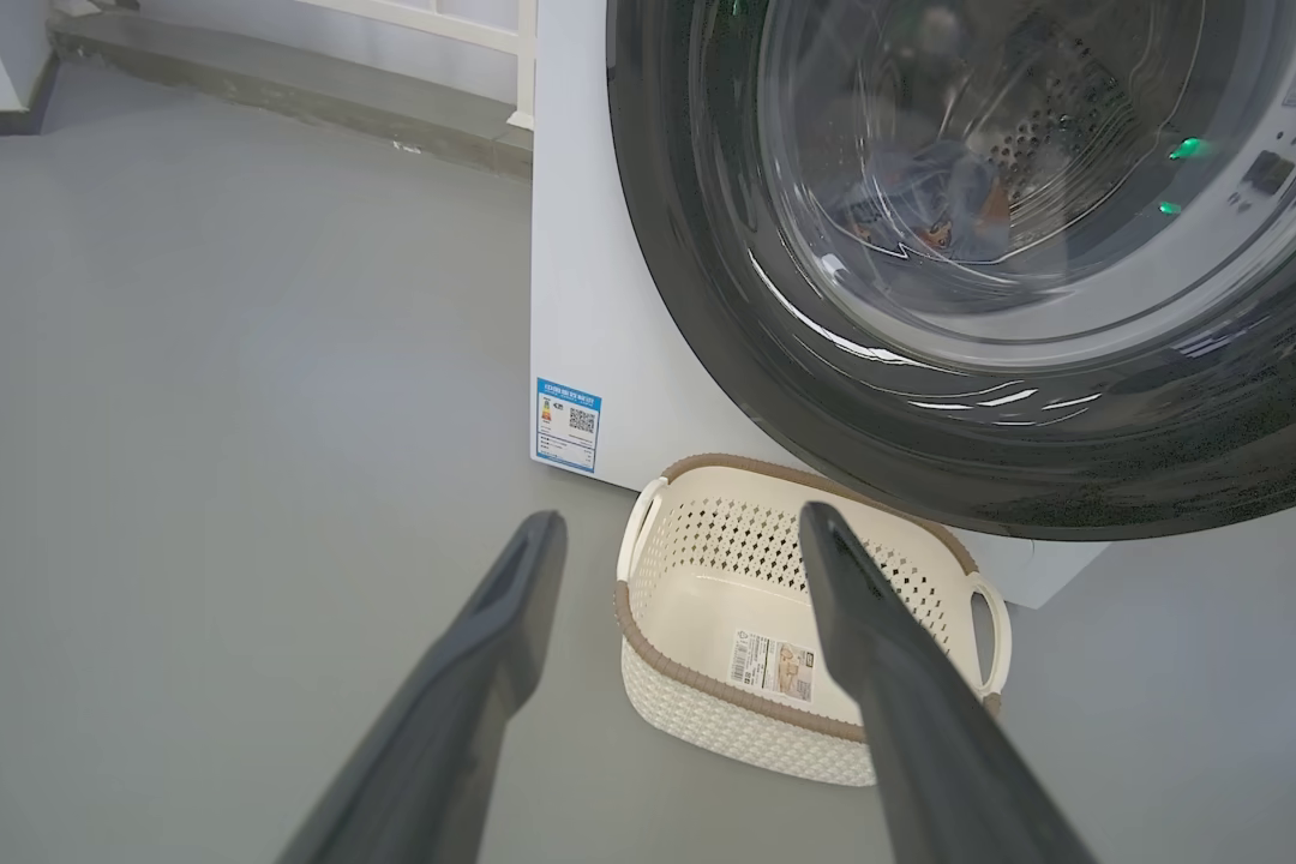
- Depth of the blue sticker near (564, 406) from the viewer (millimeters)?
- 582 millimeters
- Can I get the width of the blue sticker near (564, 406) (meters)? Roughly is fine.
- 0.07 meters
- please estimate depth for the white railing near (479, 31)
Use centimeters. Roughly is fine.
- 116 centimeters
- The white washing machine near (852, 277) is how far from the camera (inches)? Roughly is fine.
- 17 inches
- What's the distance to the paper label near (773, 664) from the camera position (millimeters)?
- 535 millimeters
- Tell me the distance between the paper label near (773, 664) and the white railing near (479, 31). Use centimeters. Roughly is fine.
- 128 centimeters
